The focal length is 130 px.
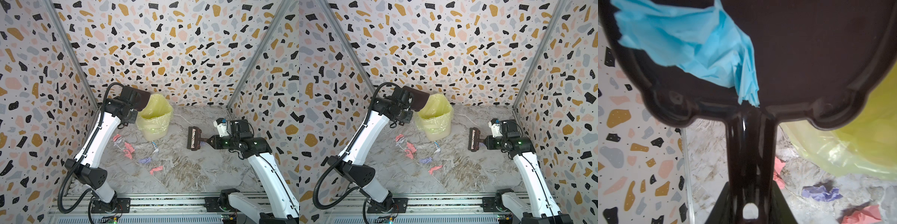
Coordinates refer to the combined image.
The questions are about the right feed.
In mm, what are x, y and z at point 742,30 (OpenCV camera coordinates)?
(-2, -38, 64)

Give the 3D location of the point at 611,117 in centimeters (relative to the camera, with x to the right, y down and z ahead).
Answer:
(-36.5, 1.4, 34.1)

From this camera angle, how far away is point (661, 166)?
432mm

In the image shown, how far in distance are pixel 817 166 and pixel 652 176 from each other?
19.77 inches

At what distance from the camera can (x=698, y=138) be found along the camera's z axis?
45.2cm

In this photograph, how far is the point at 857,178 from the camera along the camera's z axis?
0.981 feet

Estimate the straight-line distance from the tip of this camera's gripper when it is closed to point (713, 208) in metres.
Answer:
0.040

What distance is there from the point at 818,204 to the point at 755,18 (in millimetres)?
414

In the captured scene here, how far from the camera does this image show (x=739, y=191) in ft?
0.243

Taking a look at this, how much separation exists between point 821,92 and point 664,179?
1.772 ft

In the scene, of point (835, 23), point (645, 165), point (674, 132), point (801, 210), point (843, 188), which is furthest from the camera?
point (674, 132)

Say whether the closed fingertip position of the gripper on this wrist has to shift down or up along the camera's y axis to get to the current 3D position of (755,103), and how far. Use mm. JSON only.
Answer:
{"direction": "up", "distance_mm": 60}

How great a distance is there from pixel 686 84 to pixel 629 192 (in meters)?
0.449

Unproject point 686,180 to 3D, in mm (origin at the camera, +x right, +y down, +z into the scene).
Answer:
(-237, 251, 482)

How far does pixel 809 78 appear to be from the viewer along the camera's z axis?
0.237 feet

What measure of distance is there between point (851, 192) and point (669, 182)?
56.2 cm

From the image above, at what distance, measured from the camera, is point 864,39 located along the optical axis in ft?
0.222

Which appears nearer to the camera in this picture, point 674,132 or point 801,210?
point 801,210

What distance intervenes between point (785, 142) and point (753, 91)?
12.75 inches

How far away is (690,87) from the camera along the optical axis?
0.073 metres

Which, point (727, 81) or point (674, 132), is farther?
point (674, 132)

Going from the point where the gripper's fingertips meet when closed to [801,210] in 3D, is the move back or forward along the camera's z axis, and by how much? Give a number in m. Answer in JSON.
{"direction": "forward", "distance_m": 0.236}

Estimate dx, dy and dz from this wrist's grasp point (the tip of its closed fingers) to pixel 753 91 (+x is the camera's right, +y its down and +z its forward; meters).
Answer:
(0.003, -0.066, -0.021)

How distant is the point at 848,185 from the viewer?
0.303 meters

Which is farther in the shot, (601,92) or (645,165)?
(645,165)

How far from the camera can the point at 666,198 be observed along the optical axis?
0.422 m

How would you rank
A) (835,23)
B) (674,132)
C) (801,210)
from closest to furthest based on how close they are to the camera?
(835,23) < (801,210) < (674,132)
